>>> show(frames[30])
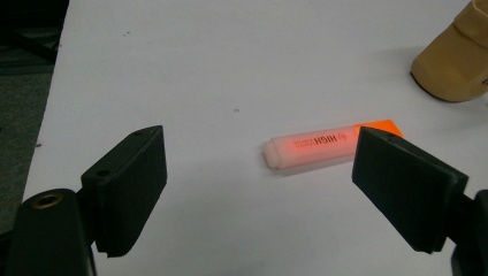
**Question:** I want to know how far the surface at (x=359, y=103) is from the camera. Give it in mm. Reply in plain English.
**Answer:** The scene depth at the surface at (x=359, y=103) is 246 mm.

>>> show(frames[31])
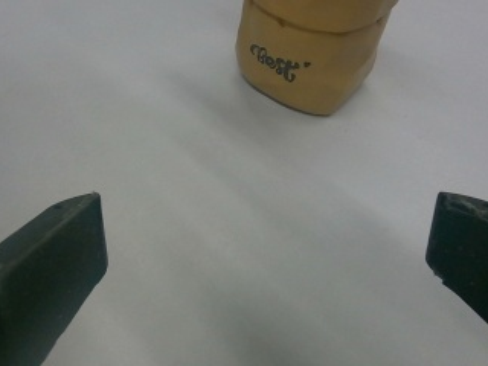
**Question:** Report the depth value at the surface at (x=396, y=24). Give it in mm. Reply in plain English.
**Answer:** Measured from the camera, the surface at (x=396, y=24) is 249 mm away.

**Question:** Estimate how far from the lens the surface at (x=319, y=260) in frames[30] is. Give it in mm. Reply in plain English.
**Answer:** In camera coordinates, the surface at (x=319, y=260) in frames[30] has a depth of 158 mm.

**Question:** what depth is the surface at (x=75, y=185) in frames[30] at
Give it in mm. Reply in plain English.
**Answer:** The camera sees the surface at (x=75, y=185) in frames[30] at a depth of 168 mm.

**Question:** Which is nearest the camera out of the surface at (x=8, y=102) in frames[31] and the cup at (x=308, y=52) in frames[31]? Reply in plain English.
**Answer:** Of the surface at (x=8, y=102) in frames[31] and the cup at (x=308, y=52) in frames[31], the camera is closer to the cup at (x=308, y=52) in frames[31].

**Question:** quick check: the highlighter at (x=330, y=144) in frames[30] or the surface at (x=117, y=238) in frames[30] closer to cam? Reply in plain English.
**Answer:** Between the highlighter at (x=330, y=144) in frames[30] and the surface at (x=117, y=238) in frames[30], the lens is nearest to the surface at (x=117, y=238) in frames[30].

